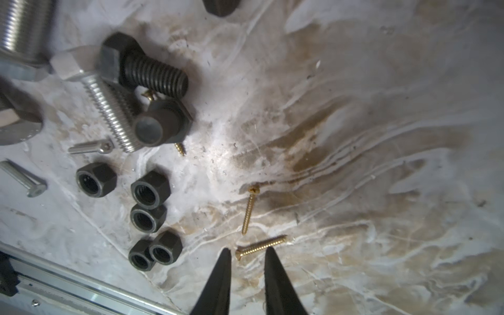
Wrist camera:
State whether the fingertips appear to the right or left of the black hex bolt seen at (x=126, y=68) in the image.
Answer: Right.
Look at the black hex bolt seen at (x=126, y=68). Is the thin brass screw seen at (x=242, y=252) farther from the camera than that, or closer?
Answer: Farther.
To get to the silver bolt seen at (x=102, y=147) in this view, which way must the thin brass screw seen at (x=242, y=252) slide, left or right?
Answer: Left.
Horizontally, relative to the silver threaded screw seen at (x=111, y=105), is the thin brass screw seen at (x=242, y=252) left or right in the picture?
Answer: Right.
The silver bolt seen at (x=102, y=147) won't move. To reach it, does the black hex bolt seen at (x=126, y=68) go up or down in the image?
Answer: Down.
For the silver bolt seen at (x=102, y=147) to reach the thin brass screw seen at (x=242, y=252), which vertical direction in the image does it need to move?
Answer: Down.
